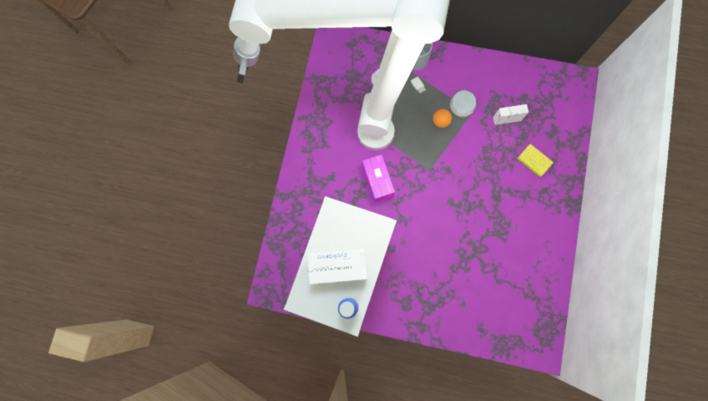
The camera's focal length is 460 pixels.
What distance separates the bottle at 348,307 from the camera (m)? I'd estimate 0.94 m.
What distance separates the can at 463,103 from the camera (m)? I'd estimate 1.52 m.
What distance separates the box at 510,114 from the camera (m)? I'd estimate 1.47 m.
